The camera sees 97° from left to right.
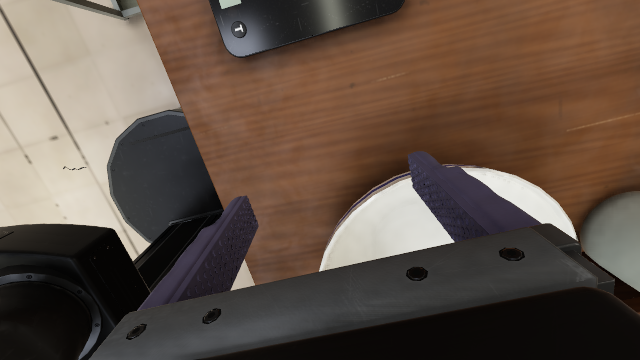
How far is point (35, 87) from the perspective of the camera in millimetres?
1190

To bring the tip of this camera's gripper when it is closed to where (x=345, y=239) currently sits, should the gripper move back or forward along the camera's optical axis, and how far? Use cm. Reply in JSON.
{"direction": "forward", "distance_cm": 21.8}

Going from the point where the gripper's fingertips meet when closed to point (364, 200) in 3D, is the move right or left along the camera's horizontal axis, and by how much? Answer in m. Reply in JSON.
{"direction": "right", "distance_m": 0.042}

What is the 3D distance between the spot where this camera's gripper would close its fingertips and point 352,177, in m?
0.235

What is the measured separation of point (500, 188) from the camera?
0.351 metres

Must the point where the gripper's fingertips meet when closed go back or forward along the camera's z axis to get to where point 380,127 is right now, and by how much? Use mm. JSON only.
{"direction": "forward", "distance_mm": 205}

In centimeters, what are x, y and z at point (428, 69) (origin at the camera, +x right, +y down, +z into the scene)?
(13.8, -14.1, 36.5)

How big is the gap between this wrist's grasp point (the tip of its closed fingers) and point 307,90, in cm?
22.9

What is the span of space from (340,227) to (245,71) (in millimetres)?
232

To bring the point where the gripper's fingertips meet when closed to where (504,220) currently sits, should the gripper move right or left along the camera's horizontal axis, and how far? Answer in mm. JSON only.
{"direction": "right", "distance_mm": 52}

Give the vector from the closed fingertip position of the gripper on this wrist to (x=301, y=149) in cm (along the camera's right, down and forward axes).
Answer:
(-3.2, -5.1, 21.7)

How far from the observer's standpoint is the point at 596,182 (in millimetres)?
413

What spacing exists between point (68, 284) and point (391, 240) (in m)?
0.447

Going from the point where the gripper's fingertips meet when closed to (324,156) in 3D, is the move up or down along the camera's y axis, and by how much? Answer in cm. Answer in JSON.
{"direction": "up", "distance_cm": 4.1}

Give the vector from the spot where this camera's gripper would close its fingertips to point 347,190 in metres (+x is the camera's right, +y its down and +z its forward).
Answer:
(0.035, 0.008, 0.238)

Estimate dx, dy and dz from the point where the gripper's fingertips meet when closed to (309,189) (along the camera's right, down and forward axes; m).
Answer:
(-0.022, 0.006, 0.238)

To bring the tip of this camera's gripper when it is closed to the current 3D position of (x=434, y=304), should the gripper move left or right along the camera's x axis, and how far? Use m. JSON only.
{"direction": "right", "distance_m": 0.016}

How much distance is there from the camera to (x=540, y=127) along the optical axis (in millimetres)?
388

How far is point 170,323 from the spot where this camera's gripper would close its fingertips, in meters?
0.125

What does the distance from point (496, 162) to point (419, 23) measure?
0.218 m
